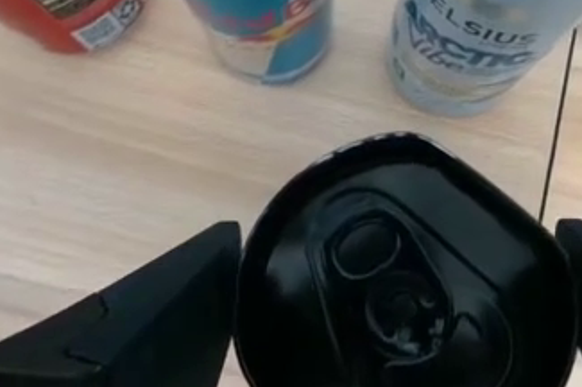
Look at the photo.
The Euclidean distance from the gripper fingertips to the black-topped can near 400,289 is 2 centimeters.
